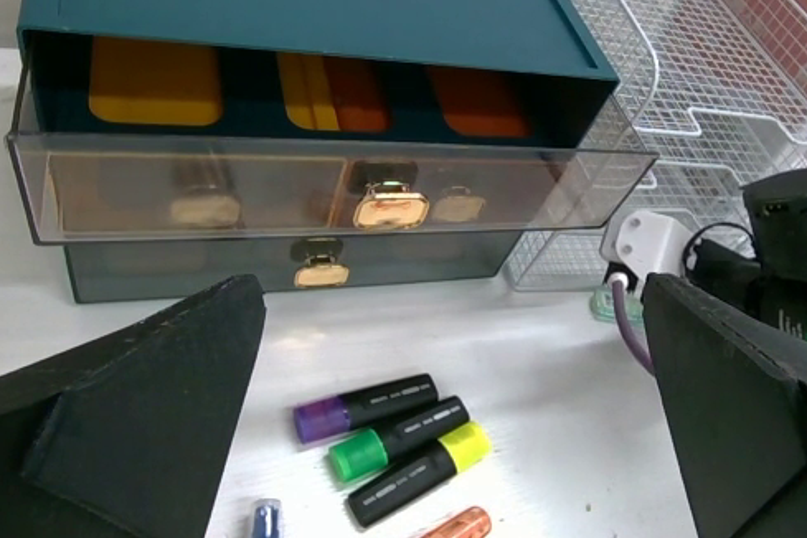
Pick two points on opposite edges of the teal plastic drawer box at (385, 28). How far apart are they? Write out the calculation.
Real size ≈ 32.2 cm
Endpoints: (18, 28), (585, 28)
Size in pixels = 585 - 18 = 567 px
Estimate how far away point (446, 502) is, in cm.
44.1
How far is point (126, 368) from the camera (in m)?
0.093
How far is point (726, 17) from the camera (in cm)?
65.3
